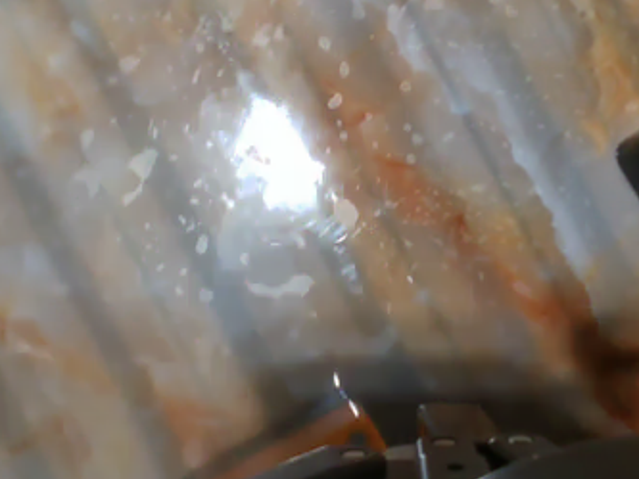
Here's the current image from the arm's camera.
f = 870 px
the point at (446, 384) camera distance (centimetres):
32.7
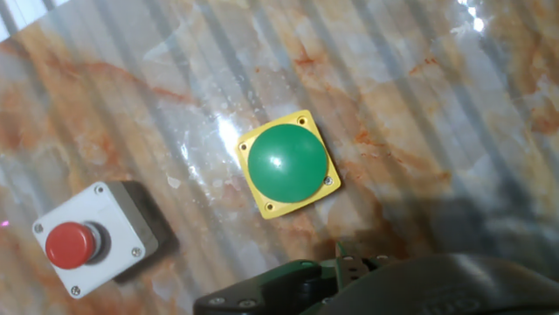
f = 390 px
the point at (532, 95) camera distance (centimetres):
38.3
